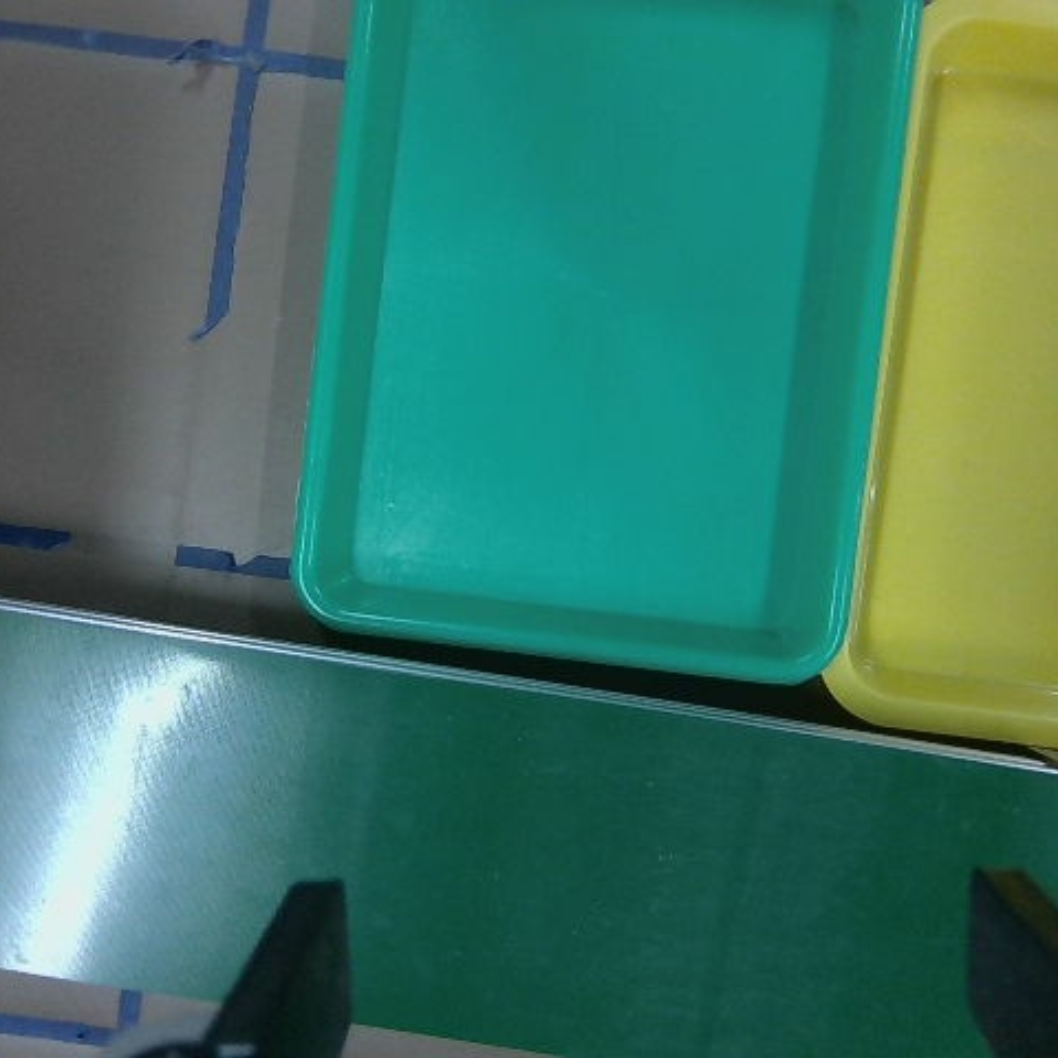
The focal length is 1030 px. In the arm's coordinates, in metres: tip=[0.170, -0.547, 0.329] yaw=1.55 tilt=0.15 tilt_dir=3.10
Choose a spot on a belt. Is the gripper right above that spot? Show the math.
Belt: pixel (131, 739)
Going straight down, the gripper lands at: (606, 692)
Error right in the image ≈ -0.196 m
Error up in the image ≈ -0.014 m
Image right, in the arm's axes = (cos(yaw), sin(yaw)) = (cos(1.55), sin(1.55)) = (0.021, 1.000)
Image up, in the arm's axes = (-sin(yaw), cos(yaw)) = (-1.000, 0.021)
Move = error right × image right + error up × image up = -0.196 × (0.021, 1.000) + (-0.014) × (-1.000, 0.021) = (0.010, -0.196) m
New position = tip + move = (0.170, -0.547) + (0.010, -0.196) = (0.180, -0.743) m
Distance to move = √(0.010² + (-0.196)²) = 0.196 m
Lined up (within 0.02 m)? 0.196 ≥ 0.02, so no
